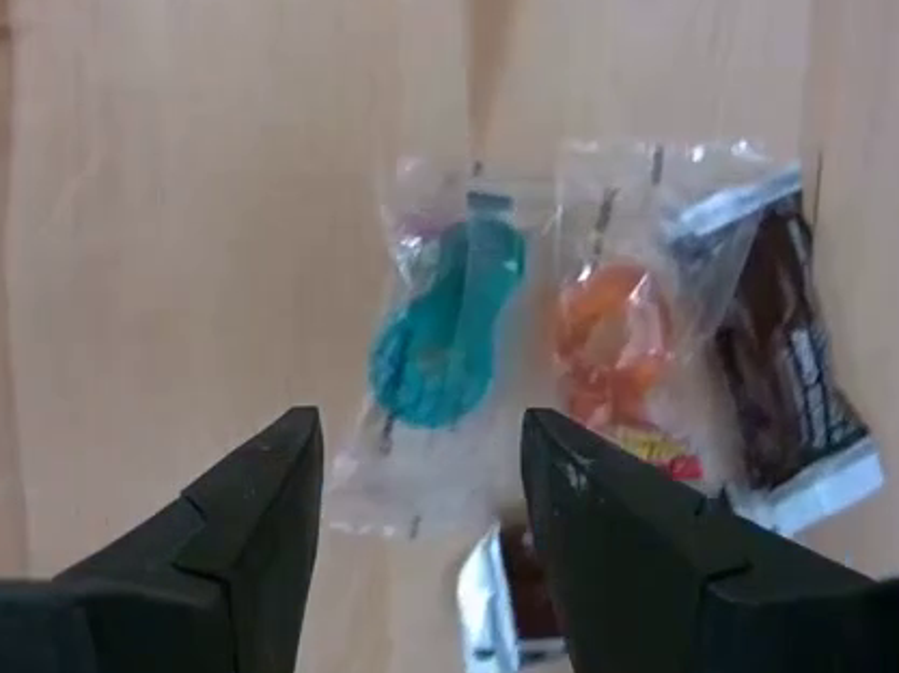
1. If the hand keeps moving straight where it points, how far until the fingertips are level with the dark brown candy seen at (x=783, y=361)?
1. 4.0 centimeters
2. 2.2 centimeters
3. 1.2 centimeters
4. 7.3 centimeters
1.
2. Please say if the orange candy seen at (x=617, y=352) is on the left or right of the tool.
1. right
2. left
1.
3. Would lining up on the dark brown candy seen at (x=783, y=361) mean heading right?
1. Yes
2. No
1.
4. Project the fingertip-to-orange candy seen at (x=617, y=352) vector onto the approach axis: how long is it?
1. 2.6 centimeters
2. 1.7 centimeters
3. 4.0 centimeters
3.
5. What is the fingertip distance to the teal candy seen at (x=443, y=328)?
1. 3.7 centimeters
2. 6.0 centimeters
1.
